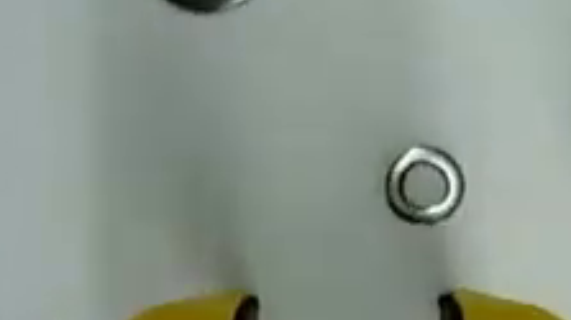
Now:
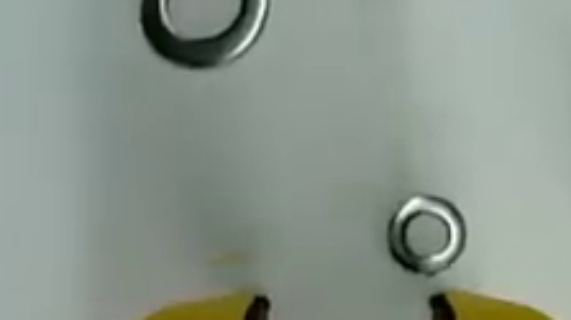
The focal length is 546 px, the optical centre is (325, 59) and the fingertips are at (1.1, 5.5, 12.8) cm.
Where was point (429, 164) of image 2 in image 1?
[430, 116]
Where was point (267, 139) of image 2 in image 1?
[270, 85]
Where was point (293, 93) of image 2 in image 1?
[297, 40]
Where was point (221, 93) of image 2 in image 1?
[226, 38]
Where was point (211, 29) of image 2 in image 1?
out of view
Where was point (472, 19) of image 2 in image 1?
out of view
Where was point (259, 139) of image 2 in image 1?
[262, 85]
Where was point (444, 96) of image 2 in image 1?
[447, 49]
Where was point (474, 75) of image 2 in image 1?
[478, 30]
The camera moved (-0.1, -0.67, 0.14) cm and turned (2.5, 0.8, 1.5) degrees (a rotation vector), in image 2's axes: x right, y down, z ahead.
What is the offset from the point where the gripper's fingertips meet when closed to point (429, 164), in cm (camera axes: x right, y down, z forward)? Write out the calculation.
Same point in image 1: (430, 116)
Lens distortion: small
Corrected for the turn = (430, 116) rotated by (-2.5, -0.8, -1.5) degrees = (424, 137)
Disparity in y = 137 - 164 = -27 px
Pixels from centre = 137 - 59 = 78 px
Depth = (focal length * move down - pixels from centre * move ahead) / disparity = (546 * (-0.67) - 78 * 0.14) / (-27) = (-365.82 - 10.92) / (-27) = -376.74 / (-27) = 14.0 cm
Right of the camera = (x - centre x) * depth / focal length = (429 - 325) * 14.0 / 546 = 2.7 cm
Down from the camera = (y - centre y) * depth / focal length = (164 - 59) * 14.0 / 546 = 2.7 cm
Offset = (right, down, depth) - fingertips = (2.7, 2.7, 14.0) - (1.1, 5.5, 12.8) = (1.6, -2.8, 1.2) cm
Between the fingers? no
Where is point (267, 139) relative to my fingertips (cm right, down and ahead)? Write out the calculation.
Same point in image 1: (270, 85)
Lens distortion: small
Corrected for the turn = (270, 85) rotated by (-2.5, -0.8, -1.5) degrees = (263, 111)
Disparity in y = 111 - 139 = -28 px
Pixels from centre = 111 - 59 = 52 px
Depth = (focal length * move down - pixels from centre * move ahead) / disparity = (546 * (-0.67) - 52 * 0.14) / (-28) = (-365.82 - 7.28) / (-28) = -373.1 / (-28) = 13.3 cm
Right of the camera = (x - centre x) * depth / focal length = (267 - 325) * 13.3 / 546 = -1.4 cm
Down from the camera = (y - centre y) * depth / focal length = (139 - 59) * 13.3 / 546 = 1.9 cm
Offset = (right, down, depth) - fingertips = (-1.4, 1.9, 13.3) - (1.1, 5.5, 12.8) = (-2.5, -3.6, 0.5) cm
Between the fingers? no
